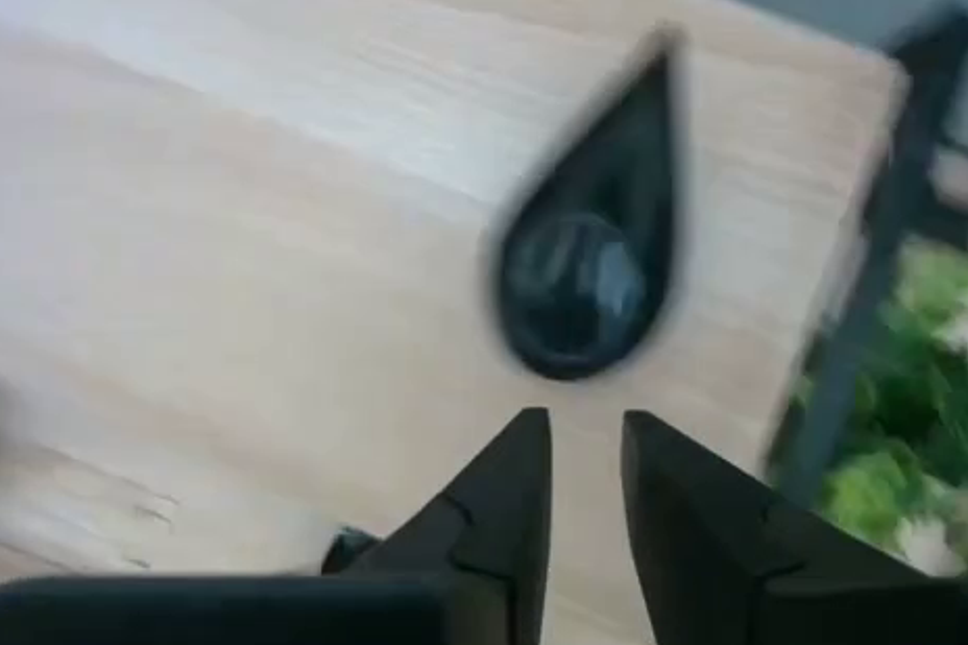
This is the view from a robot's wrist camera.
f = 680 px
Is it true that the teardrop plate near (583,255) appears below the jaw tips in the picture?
no
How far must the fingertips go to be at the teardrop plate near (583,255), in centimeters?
7.9cm
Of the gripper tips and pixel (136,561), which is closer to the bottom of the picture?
pixel (136,561)
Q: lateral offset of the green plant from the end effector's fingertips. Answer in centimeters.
right 12.7cm
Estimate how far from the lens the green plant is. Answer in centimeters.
21.5cm
